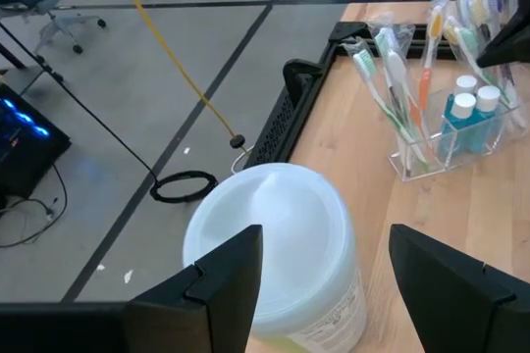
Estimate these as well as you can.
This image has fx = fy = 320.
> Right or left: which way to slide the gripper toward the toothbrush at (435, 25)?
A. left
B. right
B
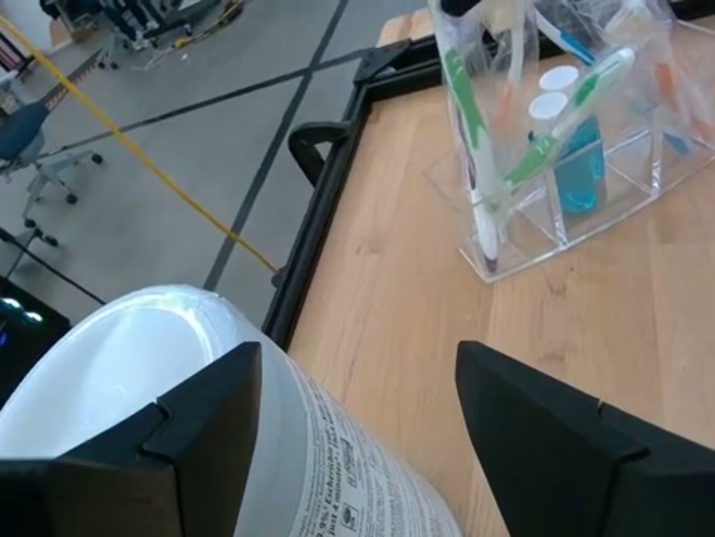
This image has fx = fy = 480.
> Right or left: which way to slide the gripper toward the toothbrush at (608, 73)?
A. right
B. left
A
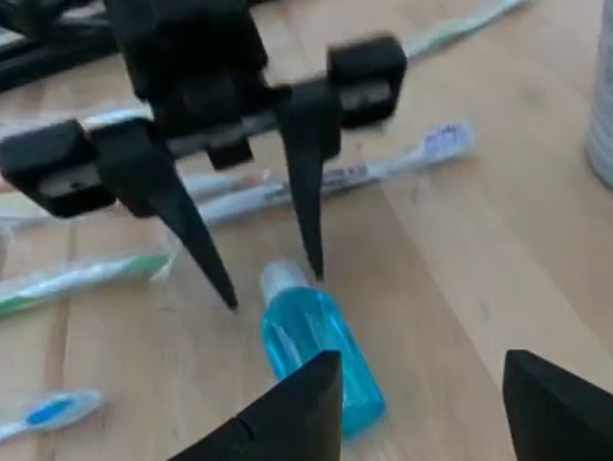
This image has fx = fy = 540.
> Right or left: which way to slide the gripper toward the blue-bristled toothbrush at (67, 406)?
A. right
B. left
B
